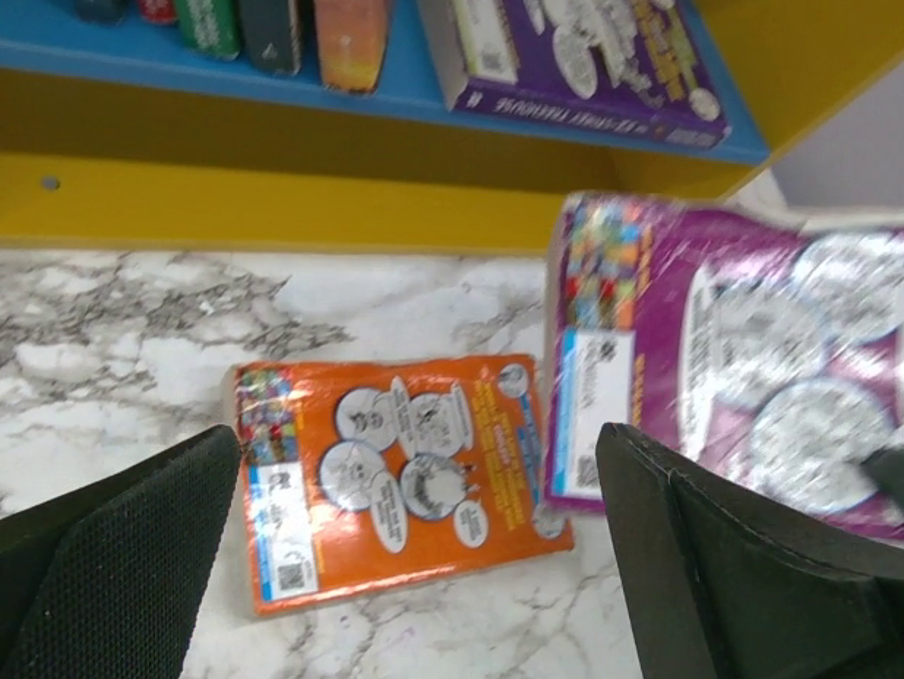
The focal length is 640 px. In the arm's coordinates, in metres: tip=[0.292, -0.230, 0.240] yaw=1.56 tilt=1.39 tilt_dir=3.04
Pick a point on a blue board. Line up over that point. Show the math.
Blue board: at (21, 35)
Spot straight below the gripper: (260, 575)
Error right in the picture ≈ -0.136 m
Error up in the picture ≈ 0.173 m
Picture right, in the arm's axes = (cos(yaw), sin(yaw)) = (cos(1.56), sin(1.56)) = (0.011, 1.000)
Picture up, in the arm's axes = (-sin(yaw), cos(yaw)) = (-1.000, 0.011)
Move = error right × picture right + error up × picture up = -0.136 × (0.011, 1.000) + 0.173 × (-1.000, 0.011) = (-0.174, -0.134) m
Goal = tip + move = (0.292, -0.230) + (-0.174, -0.134) = (0.118, -0.364) m
Distance to move = √((-0.174)² + (-0.134)²) = 0.220 m
Lined up before moving (within 0.02 m)? 0.220 ≥ 0.02, so no
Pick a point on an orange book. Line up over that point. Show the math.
Orange book: at (392, 482)
Spot straight below the gripper: (260, 575)
Error right in the picture ≈ 0.066 m
Error up in the picture ≈ 0.054 m
Picture right, in the arm's axes = (cos(yaw), sin(yaw)) = (cos(1.56), sin(1.56)) = (0.011, 1.000)
Picture up, in the arm's axes = (-sin(yaw), cos(yaw)) = (-1.000, 0.011)
Move = error right × picture right + error up × picture up = 0.066 × (0.011, 1.000) + 0.054 × (-1.000, 0.011) = (-0.053, 0.067) m
Goal = tip + move = (0.292, -0.230) + (-0.053, 0.067) = (0.239, -0.163) m
Distance to move = √((-0.053)² + 0.067²) = 0.085 m
Lined up before moving (within 0.02 m)? 0.085 ≥ 0.02, so no
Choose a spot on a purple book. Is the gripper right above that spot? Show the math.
Purple book: at (577, 65)
Spot straight below the gripper: (260, 575)
Error right in the picture ≈ 0.116 m
Error up in the picture ≈ 0.259 m
Picture right, in the arm's axes = (cos(yaw), sin(yaw)) = (cos(1.56), sin(1.56)) = (0.011, 1.000)
Picture up, in the arm's axes = (-sin(yaw), cos(yaw)) = (-1.000, 0.011)
Move = error right × picture right + error up × picture up = 0.116 × (0.011, 1.000) + 0.259 × (-1.000, 0.011) = (-0.258, 0.119) m
Goal = tip + move = (0.292, -0.230) + (-0.258, 0.119) = (0.034, -0.111) m
Distance to move = √((-0.258)² + 0.119²) = 0.284 m
Lined up (within 0.02 m)? 0.284 ≥ 0.02, so no
